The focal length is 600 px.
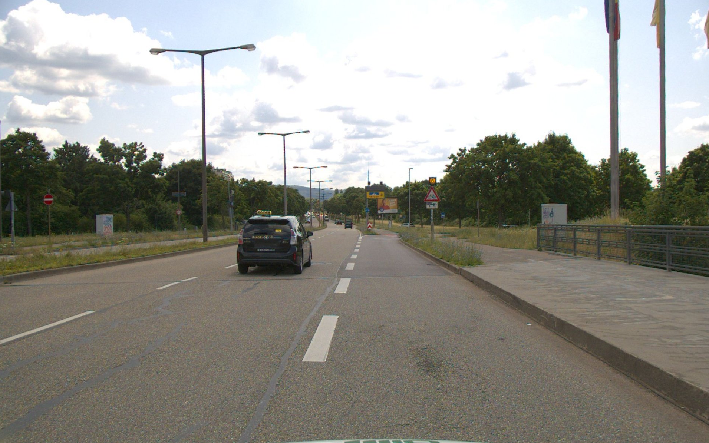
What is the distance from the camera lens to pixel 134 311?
964cm

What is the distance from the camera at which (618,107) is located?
39608mm

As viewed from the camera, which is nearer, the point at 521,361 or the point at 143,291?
the point at 521,361

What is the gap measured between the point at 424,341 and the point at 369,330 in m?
0.88

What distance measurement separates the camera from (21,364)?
6.19m

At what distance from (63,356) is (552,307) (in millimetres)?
6706

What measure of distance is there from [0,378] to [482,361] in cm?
475

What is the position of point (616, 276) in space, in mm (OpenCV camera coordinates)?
(5805, 1162, 13216)

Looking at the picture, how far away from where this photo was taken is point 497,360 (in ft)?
21.6

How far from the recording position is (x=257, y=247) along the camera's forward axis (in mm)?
15355

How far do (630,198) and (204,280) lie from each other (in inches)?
621

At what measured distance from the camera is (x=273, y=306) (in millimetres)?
10196

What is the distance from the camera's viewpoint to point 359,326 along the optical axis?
27.8 ft

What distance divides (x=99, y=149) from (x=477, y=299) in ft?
236

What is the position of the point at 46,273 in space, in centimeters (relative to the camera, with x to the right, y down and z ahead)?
(-751, 121, 1467)

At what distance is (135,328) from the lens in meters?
8.18

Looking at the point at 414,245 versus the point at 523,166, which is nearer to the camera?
the point at 414,245

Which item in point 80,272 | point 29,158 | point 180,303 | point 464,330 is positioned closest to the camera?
point 464,330

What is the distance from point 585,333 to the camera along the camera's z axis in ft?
24.6

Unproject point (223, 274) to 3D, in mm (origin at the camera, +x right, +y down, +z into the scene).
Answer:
(-3462, 1347, 15920)

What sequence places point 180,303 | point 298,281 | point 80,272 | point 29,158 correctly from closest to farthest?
point 180,303 → point 298,281 → point 80,272 → point 29,158

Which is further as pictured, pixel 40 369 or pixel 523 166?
pixel 523 166

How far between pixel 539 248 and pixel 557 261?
6.63 metres
